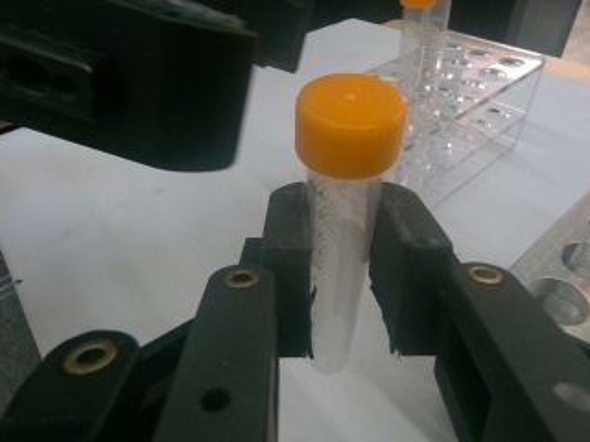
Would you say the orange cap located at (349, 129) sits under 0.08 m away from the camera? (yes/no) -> Yes
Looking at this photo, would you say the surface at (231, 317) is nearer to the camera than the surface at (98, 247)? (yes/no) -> Yes
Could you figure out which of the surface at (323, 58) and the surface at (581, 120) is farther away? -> The surface at (323, 58).
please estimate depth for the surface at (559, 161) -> About 0.295 m.
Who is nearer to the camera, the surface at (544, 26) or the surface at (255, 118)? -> Pretty sure it's the surface at (255, 118).
